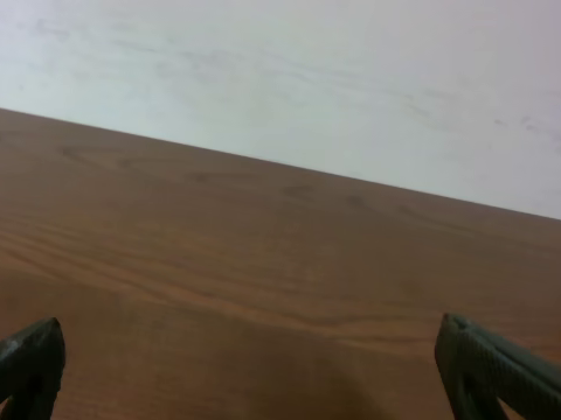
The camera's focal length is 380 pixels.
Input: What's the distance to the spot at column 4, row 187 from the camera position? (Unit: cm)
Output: Somewhere near 40.8 cm.
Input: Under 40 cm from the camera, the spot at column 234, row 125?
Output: No
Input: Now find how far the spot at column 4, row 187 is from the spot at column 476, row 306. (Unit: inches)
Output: 21.0 in or so.
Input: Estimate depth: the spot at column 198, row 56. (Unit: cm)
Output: Approximately 53.9 cm.
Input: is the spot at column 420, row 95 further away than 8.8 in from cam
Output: Yes
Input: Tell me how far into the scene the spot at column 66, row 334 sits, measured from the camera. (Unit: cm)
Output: Maybe 27.0 cm.
